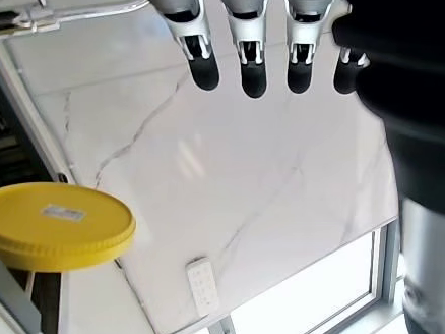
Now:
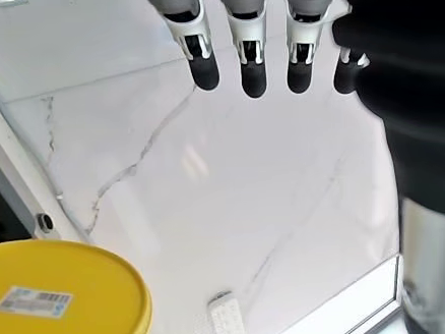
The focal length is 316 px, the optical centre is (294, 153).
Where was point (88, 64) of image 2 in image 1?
[98, 69]
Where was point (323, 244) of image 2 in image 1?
[288, 225]
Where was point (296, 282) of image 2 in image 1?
[263, 256]
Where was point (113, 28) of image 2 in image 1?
[117, 43]
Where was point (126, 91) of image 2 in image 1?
[125, 89]
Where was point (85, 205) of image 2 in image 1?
[90, 174]
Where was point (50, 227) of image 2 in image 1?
[66, 182]
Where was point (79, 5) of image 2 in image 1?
[93, 27]
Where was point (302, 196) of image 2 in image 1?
[268, 181]
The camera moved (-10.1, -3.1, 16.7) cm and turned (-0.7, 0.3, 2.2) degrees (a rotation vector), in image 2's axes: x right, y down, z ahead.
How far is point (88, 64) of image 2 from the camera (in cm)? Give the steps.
In image 1: (98, 69)
Lens distortion: small
Without the rotation = (98, 69) rotated by (0.7, -0.3, -2.2) degrees = (92, 72)
Parallax in y = 72 - 64 = 8 px, too small to triangulate
Depth ≈ 46.2 cm
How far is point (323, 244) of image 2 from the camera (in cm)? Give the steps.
In image 1: (288, 225)
Lens distortion: small
Without the rotation = (288, 225) rotated by (0.7, -0.3, -2.2) degrees = (289, 221)
Parallax in x = 289 - 323 = -34 px
Pixels from centre = 289 - 294 = -5 px
Depth = (focal length × move right - pixels from centre × move ahead) / parallax = (316 × (-10.1) - (-5) × 16.7) / (-34) = (-3191.6 - (-83.5)) / (-34) = -3108.1 / (-34) = 91.4 cm
